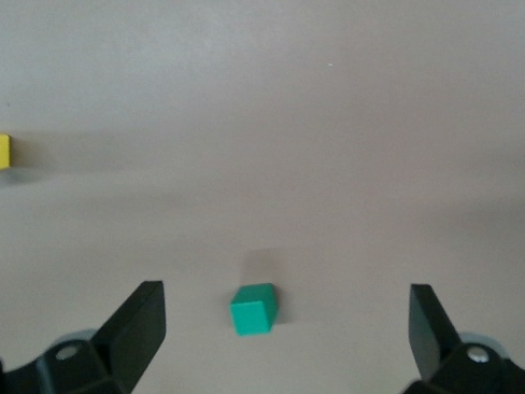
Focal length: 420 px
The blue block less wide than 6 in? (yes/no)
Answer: Yes
